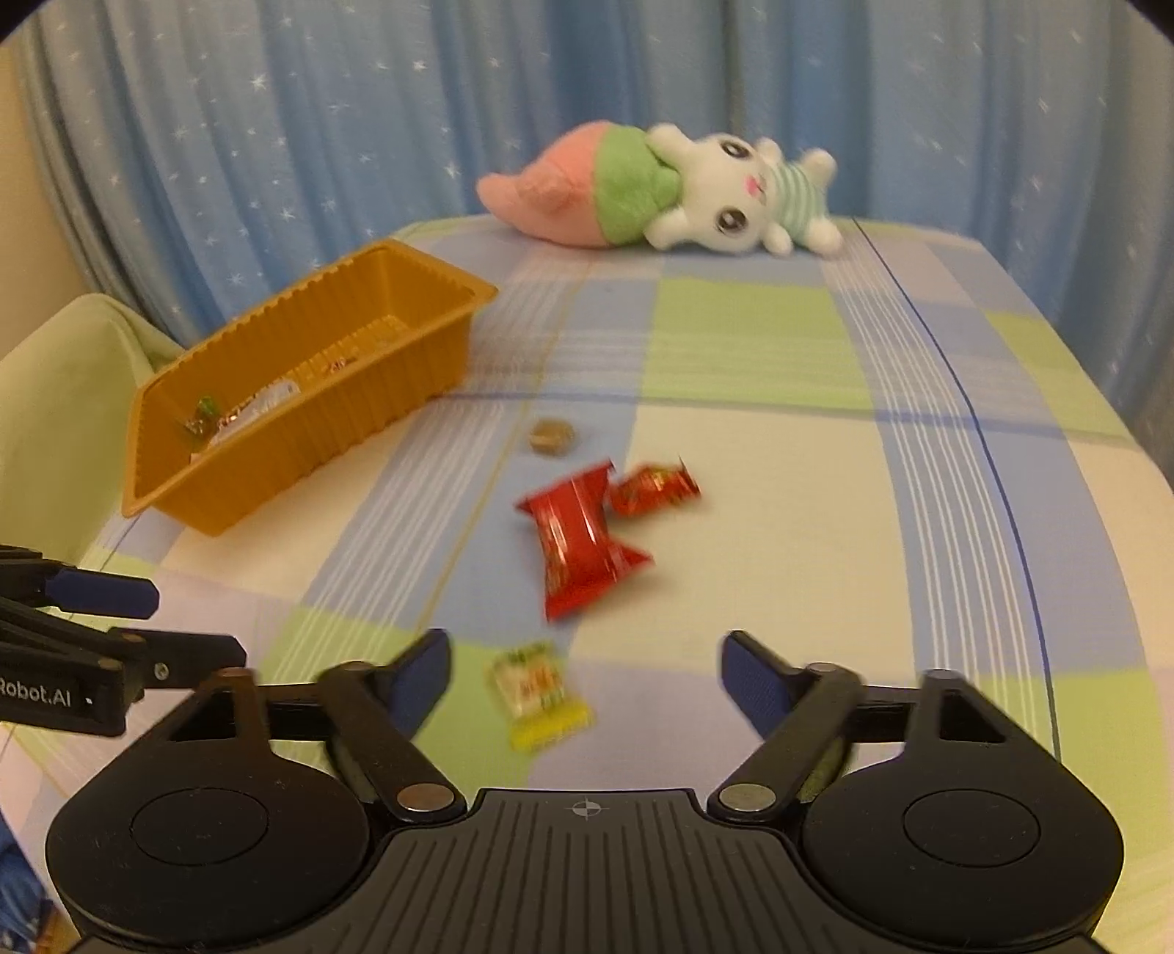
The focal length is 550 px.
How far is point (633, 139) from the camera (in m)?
0.434
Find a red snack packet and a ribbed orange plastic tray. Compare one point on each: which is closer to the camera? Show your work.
Red snack packet: pixel (585, 561), depth ~ 22.7 cm
Ribbed orange plastic tray: pixel (389, 310), depth ~ 45.0 cm
Comparison: 22.7 < 45.0
Closer: red snack packet
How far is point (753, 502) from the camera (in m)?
0.265
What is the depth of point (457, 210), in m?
0.721
